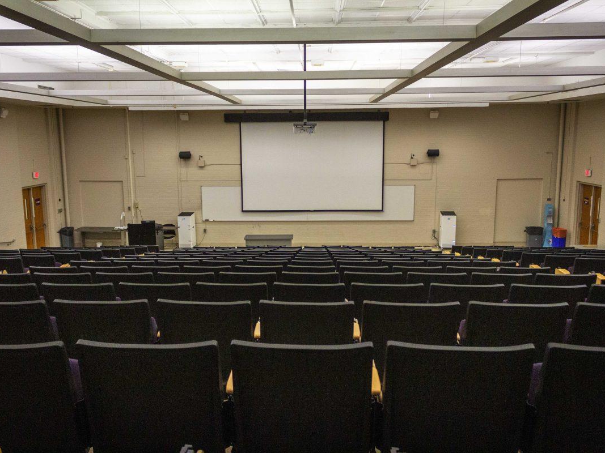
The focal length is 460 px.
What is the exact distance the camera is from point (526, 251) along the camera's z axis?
29.0 ft

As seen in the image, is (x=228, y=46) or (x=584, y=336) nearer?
(x=584, y=336)

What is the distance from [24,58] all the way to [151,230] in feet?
17.3

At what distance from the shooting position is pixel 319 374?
1916 mm

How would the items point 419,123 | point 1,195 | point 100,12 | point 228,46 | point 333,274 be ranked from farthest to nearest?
1. point 419,123
2. point 1,195
3. point 228,46
4. point 100,12
5. point 333,274

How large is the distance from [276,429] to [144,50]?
29.8 feet

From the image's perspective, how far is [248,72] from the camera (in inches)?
283

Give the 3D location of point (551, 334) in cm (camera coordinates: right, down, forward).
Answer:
(165, 71, 307)

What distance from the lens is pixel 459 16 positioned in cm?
760

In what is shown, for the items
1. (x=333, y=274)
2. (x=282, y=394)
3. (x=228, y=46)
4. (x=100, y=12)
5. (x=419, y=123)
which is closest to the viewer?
(x=282, y=394)

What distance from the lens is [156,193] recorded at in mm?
15300

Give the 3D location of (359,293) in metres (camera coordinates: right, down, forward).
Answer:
(0.49, 0.58, 3.97)

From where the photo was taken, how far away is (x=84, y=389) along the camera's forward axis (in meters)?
2.02

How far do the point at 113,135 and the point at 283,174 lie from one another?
566 cm

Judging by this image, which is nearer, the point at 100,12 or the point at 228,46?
the point at 100,12

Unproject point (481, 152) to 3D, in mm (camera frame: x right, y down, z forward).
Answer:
(5748, -2393, 14905)

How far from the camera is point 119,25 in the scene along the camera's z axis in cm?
801

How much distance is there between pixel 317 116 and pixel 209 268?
9948 millimetres

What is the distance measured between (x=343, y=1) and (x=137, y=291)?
17.3ft

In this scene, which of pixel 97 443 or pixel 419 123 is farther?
pixel 419 123

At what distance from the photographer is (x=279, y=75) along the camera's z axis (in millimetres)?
7052

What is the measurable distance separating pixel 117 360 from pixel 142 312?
3.94ft

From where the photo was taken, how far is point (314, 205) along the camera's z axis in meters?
15.3
